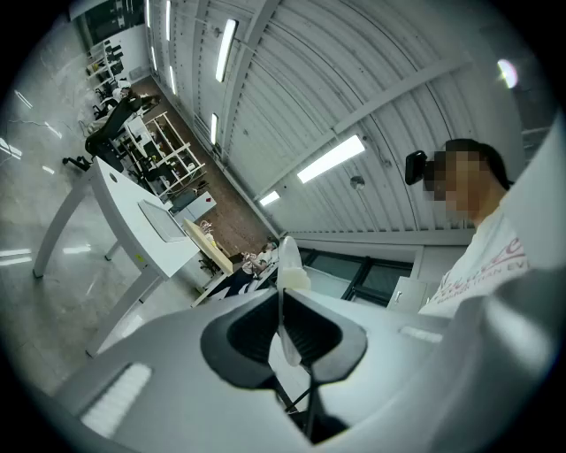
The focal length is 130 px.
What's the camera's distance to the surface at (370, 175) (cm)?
Its depth is about 148.8 cm.
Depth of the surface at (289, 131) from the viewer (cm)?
Roughly 186.3 cm from the viewpoint.
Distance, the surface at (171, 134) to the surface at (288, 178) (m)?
4.233 m or so.
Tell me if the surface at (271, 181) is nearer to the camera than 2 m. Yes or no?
No.
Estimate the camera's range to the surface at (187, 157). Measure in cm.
Approximately 351.2 cm.
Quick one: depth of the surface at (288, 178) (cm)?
That's 268.4 cm.
